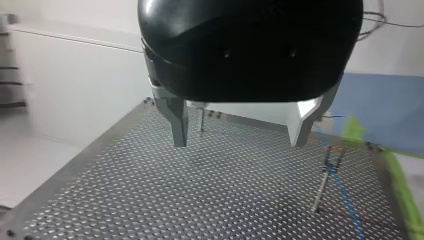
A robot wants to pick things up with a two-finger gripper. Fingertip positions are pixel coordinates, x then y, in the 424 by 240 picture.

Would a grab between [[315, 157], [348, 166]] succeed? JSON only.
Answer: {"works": true}

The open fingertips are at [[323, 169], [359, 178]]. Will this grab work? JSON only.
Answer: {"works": false, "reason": "misses"}

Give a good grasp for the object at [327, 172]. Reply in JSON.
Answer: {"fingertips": [[319, 155], [345, 164]]}

